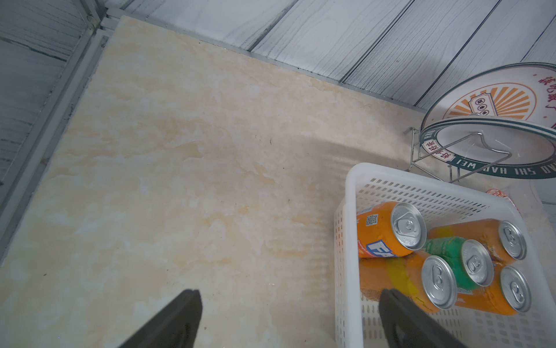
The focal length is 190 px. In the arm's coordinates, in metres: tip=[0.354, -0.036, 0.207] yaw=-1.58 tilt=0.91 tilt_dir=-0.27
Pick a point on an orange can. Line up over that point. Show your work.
Orange can: at (391, 225)
Spot straight below the gripper: (238, 276)
Error right in the picture ~ 0.153 m
Error up in the picture ~ 0.051 m
Picture right, in the arm's axes = (cos(yaw), sin(yaw)) = (cos(-1.58), sin(-1.58)) = (-0.009, -1.000)
Picture up, in the arm's axes = (-sin(yaw), cos(yaw)) = (1.000, -0.009)
Move = error right * picture right + error up * picture up = 0.153 * (-0.009, -1.000) + 0.051 * (1.000, -0.009) = (0.050, -0.153) m
New position = tip + move = (0.354, -0.036) + (0.050, -0.153) = (0.404, -0.189) m
Distance to move = sqrt(0.050**2 + (-0.153)**2) = 0.161 m
Lined up before the move (within 0.02 m)? 0.161 >= 0.02, so no
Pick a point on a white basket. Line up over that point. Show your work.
White basket: at (446, 203)
Spot straight below the gripper: (238, 276)
Error right in the picture ~ 0.327 m
Error up in the picture ~ 0.102 m
Picture right, in the arm's axes = (cos(yaw), sin(yaw)) = (cos(-1.58), sin(-1.58)) = (-0.009, -1.000)
Picture up, in the arm's axes = (-sin(yaw), cos(yaw)) = (1.000, -0.009)
Move = error right * picture right + error up * picture up = 0.327 * (-0.009, -1.000) + 0.102 * (1.000, -0.009) = (0.099, -0.328) m
New position = tip + move = (0.354, -0.036) + (0.099, -0.328) = (0.453, -0.364) m
Distance to move = sqrt(0.099**2 + (-0.328)**2) = 0.343 m
Lined up before the move (within 0.02 m)? 0.343 >= 0.02, so no
